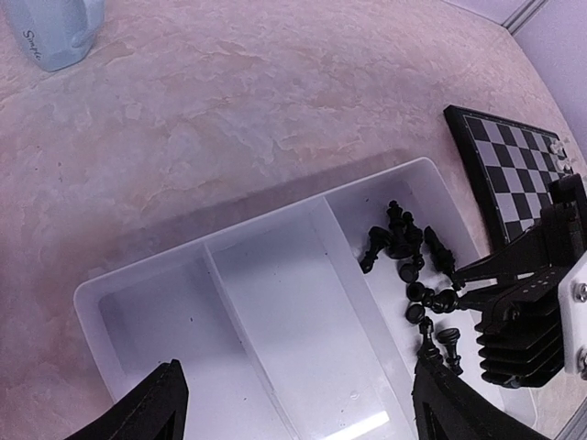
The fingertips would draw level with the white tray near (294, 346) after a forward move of 3 in.
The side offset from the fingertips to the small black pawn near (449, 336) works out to 5 in to the right.
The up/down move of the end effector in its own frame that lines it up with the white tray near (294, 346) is 3 in down.
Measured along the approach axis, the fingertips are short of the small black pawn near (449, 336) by 4 in.
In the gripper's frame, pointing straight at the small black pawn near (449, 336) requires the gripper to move down.
